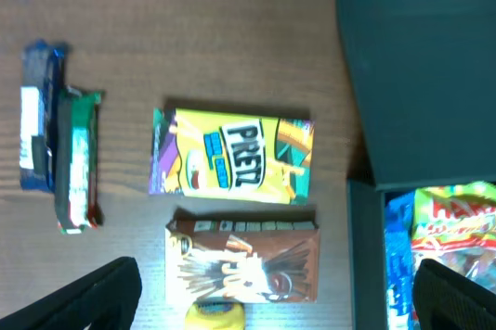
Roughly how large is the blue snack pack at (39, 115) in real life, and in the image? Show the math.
Physical size ≈ 13.9 cm
Opposite edges: (34, 189), (45, 42)
Apparent size = √((45 - 34)² + (189 - 42)²) = 147 px
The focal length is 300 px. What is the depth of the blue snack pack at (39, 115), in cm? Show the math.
Distance from the camera = focal length × physical size / apparent size = 300 × 13.9 / 147 = 28.4 cm
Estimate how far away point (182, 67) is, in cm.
29.7
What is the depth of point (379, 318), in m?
0.266
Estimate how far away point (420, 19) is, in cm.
30.3
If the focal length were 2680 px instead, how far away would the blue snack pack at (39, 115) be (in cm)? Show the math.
Distance from the camera = focal length × physical size / apparent size = 2680 × 13.9 / 147 = 253.4 cm
